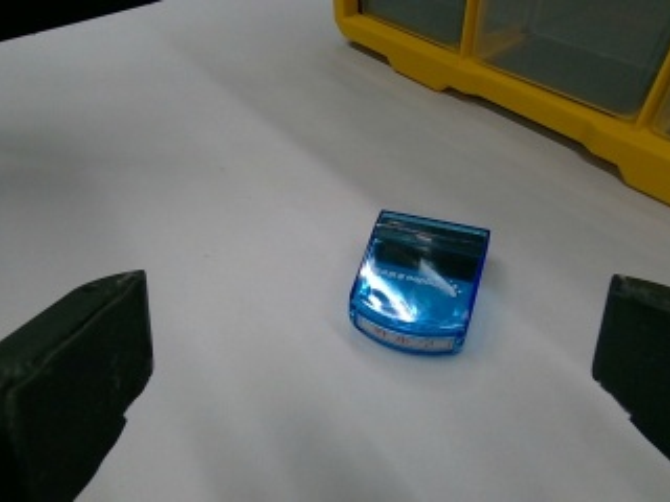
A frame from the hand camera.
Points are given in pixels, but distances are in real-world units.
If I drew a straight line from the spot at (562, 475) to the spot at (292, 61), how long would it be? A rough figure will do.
349 mm
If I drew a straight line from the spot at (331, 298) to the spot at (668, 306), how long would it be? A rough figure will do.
140 mm
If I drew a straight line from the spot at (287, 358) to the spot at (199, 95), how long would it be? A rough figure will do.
250 mm
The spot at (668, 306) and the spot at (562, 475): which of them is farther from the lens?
The spot at (562, 475)
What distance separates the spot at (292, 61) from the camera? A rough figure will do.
383 mm
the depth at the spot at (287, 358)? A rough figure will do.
185 mm
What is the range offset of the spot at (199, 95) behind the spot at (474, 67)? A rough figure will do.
53 mm
